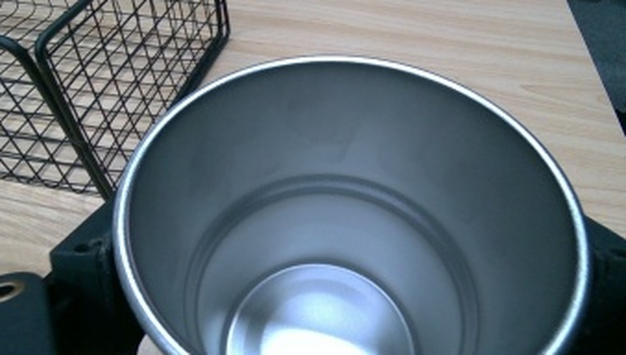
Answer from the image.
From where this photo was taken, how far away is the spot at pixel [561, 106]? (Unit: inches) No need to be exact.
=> It's 9 inches away.
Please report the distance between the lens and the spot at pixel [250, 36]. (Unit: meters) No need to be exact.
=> I'd say 0.26 meters.
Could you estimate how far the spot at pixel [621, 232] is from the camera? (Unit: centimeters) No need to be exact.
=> Roughly 17 centimeters.
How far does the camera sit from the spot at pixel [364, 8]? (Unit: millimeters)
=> It's roughly 288 millimeters from the lens.
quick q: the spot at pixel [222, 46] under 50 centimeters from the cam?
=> Yes.
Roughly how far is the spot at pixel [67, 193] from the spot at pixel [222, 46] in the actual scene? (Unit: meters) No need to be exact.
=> About 0.13 meters.
